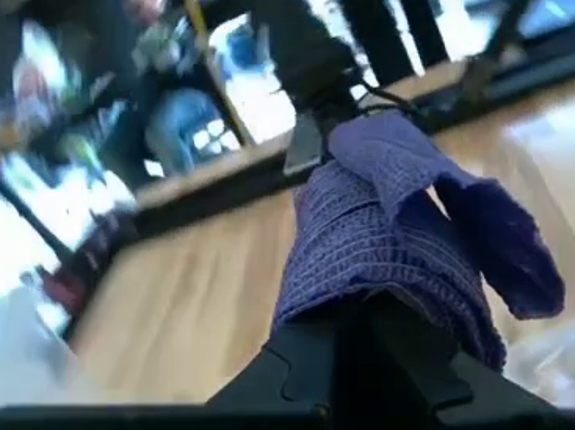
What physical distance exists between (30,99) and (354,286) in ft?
7.98

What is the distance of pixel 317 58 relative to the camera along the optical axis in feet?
1.77

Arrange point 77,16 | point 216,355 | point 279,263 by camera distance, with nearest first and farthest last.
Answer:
point 77,16
point 216,355
point 279,263

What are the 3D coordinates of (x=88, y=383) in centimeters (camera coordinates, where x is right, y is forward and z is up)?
(-16.8, 42.3, -14.3)

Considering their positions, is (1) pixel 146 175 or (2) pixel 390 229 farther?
(1) pixel 146 175

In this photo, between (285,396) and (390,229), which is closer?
(285,396)

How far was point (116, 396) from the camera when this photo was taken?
485 millimetres

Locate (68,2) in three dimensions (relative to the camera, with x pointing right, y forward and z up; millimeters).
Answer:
(-104, 240, 101)

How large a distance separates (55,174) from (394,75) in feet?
9.57

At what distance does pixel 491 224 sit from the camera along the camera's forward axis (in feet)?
0.35

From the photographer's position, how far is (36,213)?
2959mm

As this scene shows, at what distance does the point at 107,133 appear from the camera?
256.4 centimetres

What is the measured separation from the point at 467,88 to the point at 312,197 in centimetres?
47.8

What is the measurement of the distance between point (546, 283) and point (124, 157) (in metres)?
2.68

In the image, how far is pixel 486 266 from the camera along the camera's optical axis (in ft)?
0.37

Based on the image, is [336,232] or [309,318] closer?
[309,318]

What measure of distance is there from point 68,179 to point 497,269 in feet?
11.67

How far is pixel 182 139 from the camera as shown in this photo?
2457 millimetres

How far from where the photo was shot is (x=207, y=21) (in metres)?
0.97

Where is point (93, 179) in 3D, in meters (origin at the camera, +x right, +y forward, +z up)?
(-1.277, 3.331, 0.236)

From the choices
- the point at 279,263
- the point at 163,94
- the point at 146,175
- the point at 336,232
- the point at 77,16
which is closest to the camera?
the point at 336,232

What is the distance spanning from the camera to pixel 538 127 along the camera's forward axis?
1.647 feet

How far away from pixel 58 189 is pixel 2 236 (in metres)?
0.83
